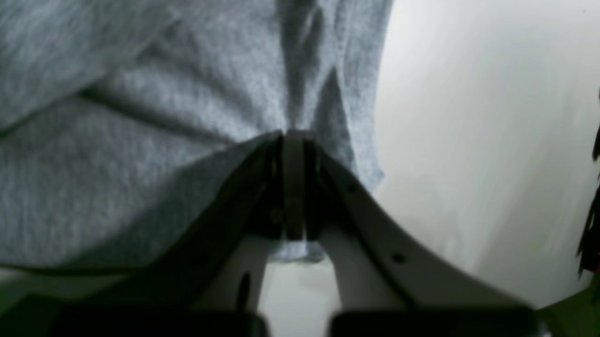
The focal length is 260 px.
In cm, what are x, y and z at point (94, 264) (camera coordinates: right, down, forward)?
(-7.7, 3.6, 9.5)

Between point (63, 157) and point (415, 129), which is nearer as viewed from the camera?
point (63, 157)

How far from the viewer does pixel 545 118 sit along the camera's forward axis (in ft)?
0.707

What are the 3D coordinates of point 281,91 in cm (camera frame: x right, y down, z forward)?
(-0.8, -3.4, 11.2)

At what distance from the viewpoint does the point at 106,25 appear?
0.259 feet

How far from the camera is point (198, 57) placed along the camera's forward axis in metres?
0.092

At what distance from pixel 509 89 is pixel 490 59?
0.116 ft

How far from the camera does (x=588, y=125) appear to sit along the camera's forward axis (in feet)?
0.851

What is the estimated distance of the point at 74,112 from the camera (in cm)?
8.2

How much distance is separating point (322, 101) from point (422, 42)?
6.7 cm

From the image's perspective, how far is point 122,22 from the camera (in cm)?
8.0

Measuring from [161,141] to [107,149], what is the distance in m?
0.017

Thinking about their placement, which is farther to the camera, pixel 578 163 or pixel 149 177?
pixel 578 163

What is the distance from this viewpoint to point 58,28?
7.5 centimetres

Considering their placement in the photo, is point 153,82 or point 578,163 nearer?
point 153,82

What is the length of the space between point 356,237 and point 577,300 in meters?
0.538

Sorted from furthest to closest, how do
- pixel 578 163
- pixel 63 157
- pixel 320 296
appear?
pixel 578 163 → pixel 320 296 → pixel 63 157

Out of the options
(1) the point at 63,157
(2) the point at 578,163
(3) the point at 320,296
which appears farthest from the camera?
(2) the point at 578,163

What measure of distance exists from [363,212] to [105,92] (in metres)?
0.090

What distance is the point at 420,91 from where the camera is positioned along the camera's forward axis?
0.472 ft

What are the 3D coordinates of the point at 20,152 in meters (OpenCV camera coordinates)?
(-0.086, -0.005, 0.078)

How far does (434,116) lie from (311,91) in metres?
0.085

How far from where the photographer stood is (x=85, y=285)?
96 millimetres
